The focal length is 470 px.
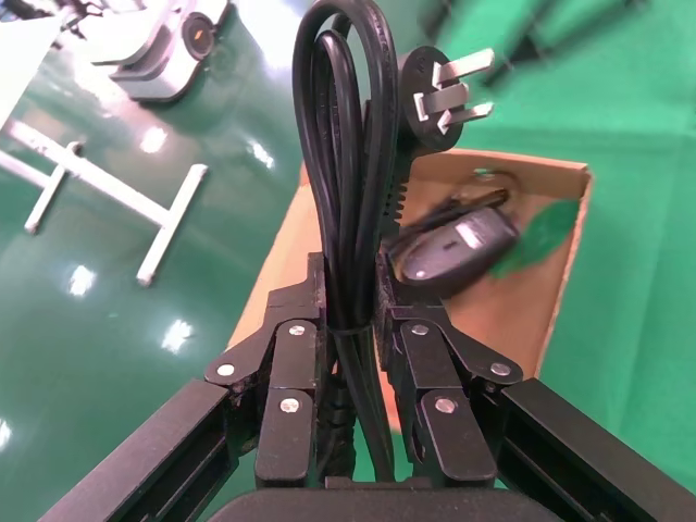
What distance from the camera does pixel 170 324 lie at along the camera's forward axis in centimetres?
56.9

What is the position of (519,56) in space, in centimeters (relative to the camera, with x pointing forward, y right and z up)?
(50.5, 17.8, 21.4)

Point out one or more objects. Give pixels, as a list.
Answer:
- coiled black power cord (344, 164)

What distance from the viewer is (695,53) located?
0.43 meters

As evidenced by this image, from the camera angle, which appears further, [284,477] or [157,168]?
[157,168]

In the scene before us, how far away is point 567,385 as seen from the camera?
382 mm

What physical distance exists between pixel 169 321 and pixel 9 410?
292mm

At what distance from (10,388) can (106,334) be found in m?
0.19

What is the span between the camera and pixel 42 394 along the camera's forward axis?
0.61 m

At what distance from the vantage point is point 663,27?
455 millimetres

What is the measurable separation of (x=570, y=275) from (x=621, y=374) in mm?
87

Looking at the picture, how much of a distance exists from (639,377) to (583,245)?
0.377ft

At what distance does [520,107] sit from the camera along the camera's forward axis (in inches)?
19.08

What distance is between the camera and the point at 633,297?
387 mm

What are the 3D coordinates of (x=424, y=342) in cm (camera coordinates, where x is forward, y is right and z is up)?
(11.9, 1.9, -2.0)

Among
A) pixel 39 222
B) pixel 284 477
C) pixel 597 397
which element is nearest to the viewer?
pixel 284 477

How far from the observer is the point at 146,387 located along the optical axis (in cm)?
54.9

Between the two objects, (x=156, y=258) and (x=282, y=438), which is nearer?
(x=282, y=438)
